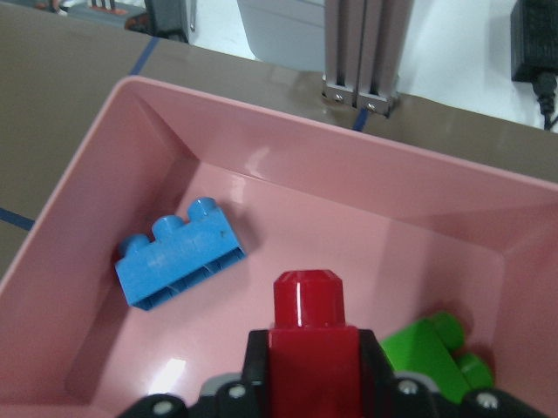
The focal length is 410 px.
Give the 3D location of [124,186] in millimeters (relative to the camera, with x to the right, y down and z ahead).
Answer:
(-131, -19, 338)

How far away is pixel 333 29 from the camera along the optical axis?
32.4 cm

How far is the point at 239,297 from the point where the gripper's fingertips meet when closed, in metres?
0.18

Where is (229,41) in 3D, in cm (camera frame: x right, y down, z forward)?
(-7.0, -23.0, 55.5)

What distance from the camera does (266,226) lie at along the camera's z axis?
35.5cm

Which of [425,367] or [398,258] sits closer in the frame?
[425,367]

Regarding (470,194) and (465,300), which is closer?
(470,194)

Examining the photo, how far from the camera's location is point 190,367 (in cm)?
31.8

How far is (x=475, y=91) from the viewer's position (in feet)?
1.62

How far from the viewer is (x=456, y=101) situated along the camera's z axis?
0.49 metres

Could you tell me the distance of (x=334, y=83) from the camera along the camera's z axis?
0.38m

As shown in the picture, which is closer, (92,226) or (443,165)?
(443,165)

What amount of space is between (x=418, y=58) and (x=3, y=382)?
0.54 metres

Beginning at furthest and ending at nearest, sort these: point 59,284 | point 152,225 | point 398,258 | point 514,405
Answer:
1. point 152,225
2. point 398,258
3. point 59,284
4. point 514,405

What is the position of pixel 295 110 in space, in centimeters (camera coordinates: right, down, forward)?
(1.4, -9.7, 39.8)

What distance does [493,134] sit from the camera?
0.37 m

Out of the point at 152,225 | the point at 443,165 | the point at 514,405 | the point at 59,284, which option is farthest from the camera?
the point at 152,225

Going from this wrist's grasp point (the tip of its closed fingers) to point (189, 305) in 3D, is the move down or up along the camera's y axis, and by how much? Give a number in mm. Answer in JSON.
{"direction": "down", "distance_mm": 22}

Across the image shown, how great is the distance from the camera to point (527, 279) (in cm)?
28.4

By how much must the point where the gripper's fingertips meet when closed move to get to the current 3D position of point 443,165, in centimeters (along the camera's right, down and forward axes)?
(9.3, -8.6, 10.0)

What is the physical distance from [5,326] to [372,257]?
26.6cm

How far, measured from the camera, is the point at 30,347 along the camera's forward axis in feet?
0.93

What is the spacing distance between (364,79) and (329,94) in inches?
1.76

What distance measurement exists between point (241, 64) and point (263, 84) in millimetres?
37

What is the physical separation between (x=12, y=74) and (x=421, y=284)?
1.588 feet

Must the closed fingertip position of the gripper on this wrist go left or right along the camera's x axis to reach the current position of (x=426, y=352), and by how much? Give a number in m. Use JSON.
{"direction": "right", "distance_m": 0.086}
